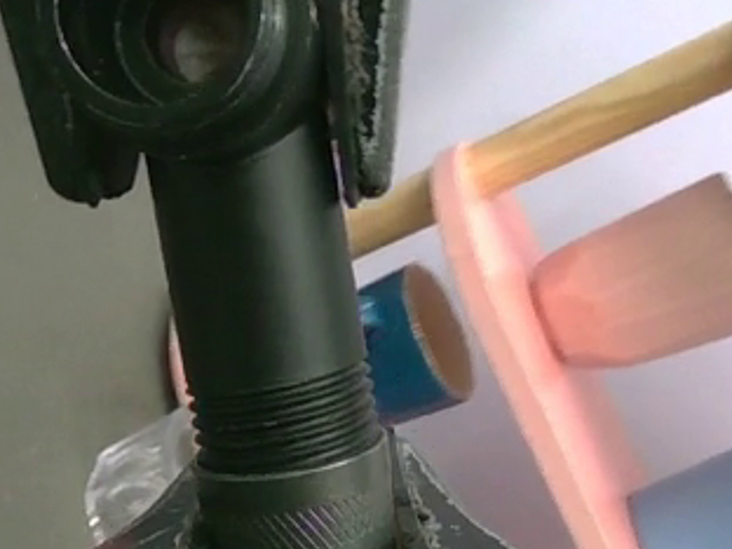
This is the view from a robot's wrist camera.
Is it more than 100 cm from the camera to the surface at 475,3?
nope
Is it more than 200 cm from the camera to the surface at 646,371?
nope
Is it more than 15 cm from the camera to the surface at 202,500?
nope
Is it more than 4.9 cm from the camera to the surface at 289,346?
yep
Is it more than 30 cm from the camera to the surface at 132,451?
yep
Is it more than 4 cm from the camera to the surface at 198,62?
yep
